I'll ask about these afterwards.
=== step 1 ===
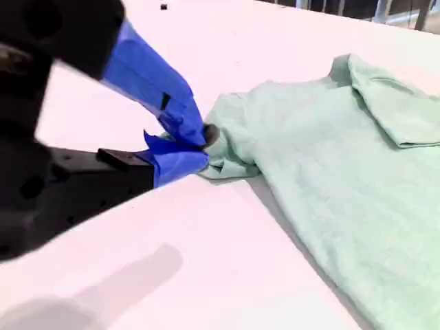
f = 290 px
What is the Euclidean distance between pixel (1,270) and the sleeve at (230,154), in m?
About 0.135m

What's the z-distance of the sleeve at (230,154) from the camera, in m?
About 0.204m

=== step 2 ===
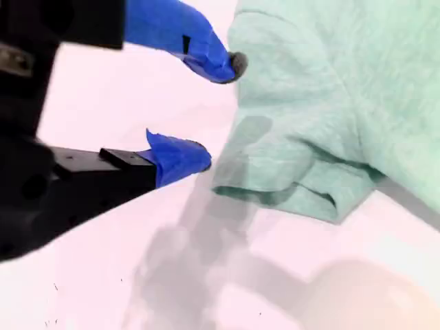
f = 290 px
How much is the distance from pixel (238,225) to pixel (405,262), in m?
About 0.082m

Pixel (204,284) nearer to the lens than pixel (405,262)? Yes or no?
No

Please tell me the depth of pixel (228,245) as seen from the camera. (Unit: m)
About 0.170m

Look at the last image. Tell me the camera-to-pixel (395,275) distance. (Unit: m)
About 0.119m

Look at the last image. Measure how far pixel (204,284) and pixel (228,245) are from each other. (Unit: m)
About 0.029m

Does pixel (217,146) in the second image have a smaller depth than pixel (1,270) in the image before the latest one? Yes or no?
No

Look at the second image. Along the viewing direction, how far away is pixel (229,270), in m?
About 0.165m

